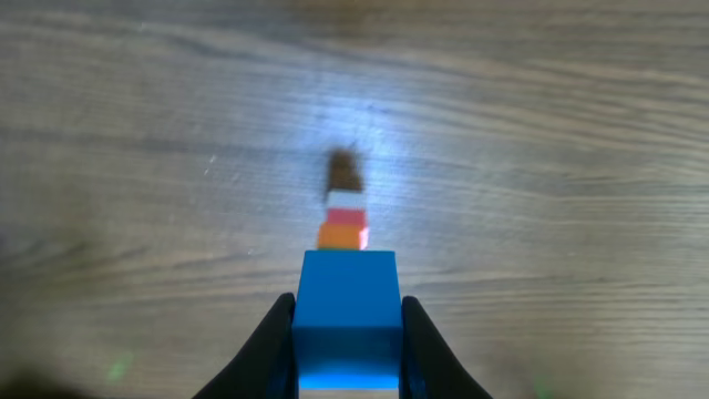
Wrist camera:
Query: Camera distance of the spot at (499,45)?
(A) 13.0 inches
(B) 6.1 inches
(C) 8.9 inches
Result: C
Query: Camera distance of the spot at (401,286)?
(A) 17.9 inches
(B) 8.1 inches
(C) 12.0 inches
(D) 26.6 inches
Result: C
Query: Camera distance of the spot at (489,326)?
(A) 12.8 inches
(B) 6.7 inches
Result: A
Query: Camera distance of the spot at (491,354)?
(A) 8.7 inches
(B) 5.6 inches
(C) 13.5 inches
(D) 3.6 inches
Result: C
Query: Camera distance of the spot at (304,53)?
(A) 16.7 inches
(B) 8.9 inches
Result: B
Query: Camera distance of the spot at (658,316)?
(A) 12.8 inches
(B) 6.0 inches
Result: A
